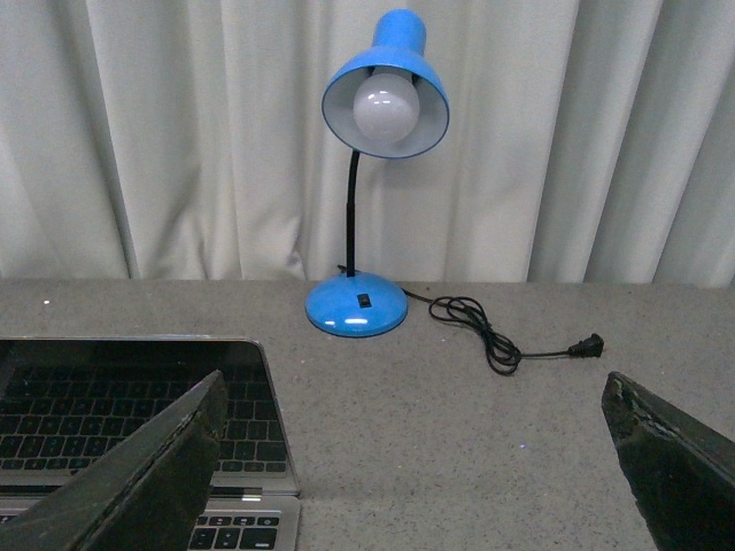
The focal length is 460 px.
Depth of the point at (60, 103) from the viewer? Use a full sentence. Measured from the camera, the point at (60, 103) is 56.1cm away.
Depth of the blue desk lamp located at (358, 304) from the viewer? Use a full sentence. Measured from the camera, the blue desk lamp located at (358, 304) is 58.7cm away.
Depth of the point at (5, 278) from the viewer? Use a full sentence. Measured from the camera, the point at (5, 278) is 69.5cm away.
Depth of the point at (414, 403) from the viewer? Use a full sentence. Measured from the camera, the point at (414, 403) is 47.6cm away.
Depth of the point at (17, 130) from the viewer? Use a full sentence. Measured from the camera, the point at (17, 130) is 56.2cm away.
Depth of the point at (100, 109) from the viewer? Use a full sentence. Measured from the camera, the point at (100, 109) is 58.6cm away.
